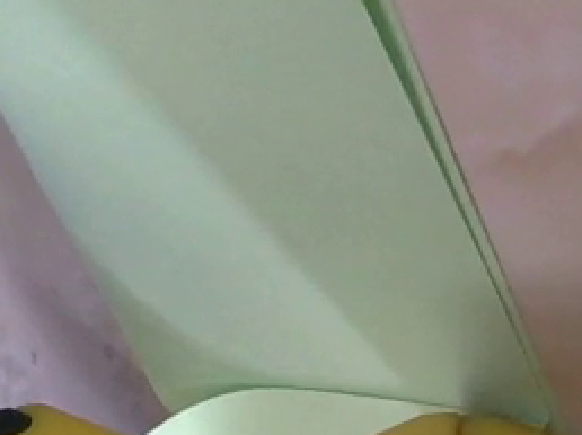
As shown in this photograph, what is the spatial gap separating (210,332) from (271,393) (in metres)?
0.01

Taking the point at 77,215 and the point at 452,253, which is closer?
the point at 452,253

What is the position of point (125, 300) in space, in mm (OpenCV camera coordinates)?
(-28, 14, 165)

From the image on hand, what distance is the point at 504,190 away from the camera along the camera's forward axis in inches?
2.93

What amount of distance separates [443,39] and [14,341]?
199mm

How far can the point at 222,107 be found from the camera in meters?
0.11

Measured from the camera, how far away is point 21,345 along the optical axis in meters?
0.24

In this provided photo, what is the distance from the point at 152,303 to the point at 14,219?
0.187ft

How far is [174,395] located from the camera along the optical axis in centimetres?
16.6

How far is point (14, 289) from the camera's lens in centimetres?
22.4

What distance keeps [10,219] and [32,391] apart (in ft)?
0.24

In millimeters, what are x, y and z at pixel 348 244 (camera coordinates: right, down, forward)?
(6, 3, 98)

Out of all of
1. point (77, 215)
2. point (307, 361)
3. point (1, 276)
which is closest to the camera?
point (307, 361)

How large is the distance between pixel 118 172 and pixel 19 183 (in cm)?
5.0

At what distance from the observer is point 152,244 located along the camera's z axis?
14.4 centimetres

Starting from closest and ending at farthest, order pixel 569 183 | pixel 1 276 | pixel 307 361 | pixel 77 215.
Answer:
1. pixel 569 183
2. pixel 307 361
3. pixel 77 215
4. pixel 1 276

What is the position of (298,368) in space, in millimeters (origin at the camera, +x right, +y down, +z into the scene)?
(1, 20, 122)

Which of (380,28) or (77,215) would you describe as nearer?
(380,28)

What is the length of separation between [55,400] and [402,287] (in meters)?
0.17

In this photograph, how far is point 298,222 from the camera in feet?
0.34

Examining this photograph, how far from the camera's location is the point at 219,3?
97 millimetres

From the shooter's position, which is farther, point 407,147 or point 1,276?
point 1,276

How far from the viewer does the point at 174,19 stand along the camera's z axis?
0.349 feet
